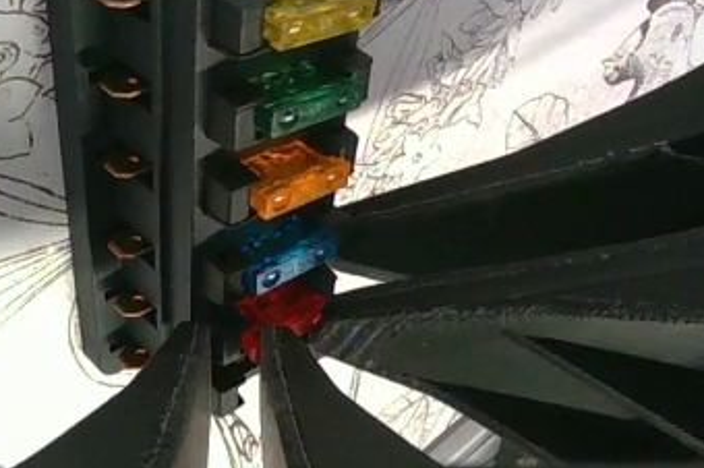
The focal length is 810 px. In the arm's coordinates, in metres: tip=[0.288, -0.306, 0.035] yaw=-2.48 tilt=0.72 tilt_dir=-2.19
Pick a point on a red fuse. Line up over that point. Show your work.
Red fuse: at (292, 305)
Where the gripper would land: (207, 338)
Offset right in the image ≈ 0.015 m
Offset up in the image ≈ 0.005 m
Image right, in the arm's axes = (cos(yaw), sin(yaw)) = (cos(-2.48), sin(-2.48)) = (-0.789, -0.614)
Image up, in the arm's axes = (-sin(yaw), cos(yaw)) = (0.614, -0.789)
Move = offset right * image right + offset up * image up = 0.015 * (-0.789, -0.614) + 0.005 * (0.614, -0.789) = (-0.009, -0.013) m
Target = tip + move = (0.288, -0.306) + (-0.009, -0.013) = (0.279, -0.319) m
Length of the move = sqrt((-0.009)^2 + (-0.013)^2) = 0.016 m
Already lined up (within 0.02 m)? 0.016 < 0.02, so yes
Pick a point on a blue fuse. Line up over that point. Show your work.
Blue fuse: at (284, 247)
Where the gripper would land: (207, 338)
Offset right in the image ≈ 0.014 m
Offset up in the image ≈ 0.017 m
Image right, in the arm's axes = (cos(yaw), sin(yaw)) = (cos(-2.48), sin(-2.48)) = (-0.789, -0.614)
Image up, in the arm's axes = (-sin(yaw), cos(yaw)) = (0.614, -0.789)
Move = offset right * image right + offset up * image up = 0.014 * (-0.789, -0.614) + 0.017 * (0.614, -0.789) = (-0.001, -0.022) m
Target = tip + move = (0.288, -0.306) + (-0.001, -0.022) = (0.287, -0.328) m
Length of the move = sqrt((-0.001)^2 + (-0.022)^2) = 0.022 m
Already lined up (within 0.02 m)? 0.022 >= 0.02, so no
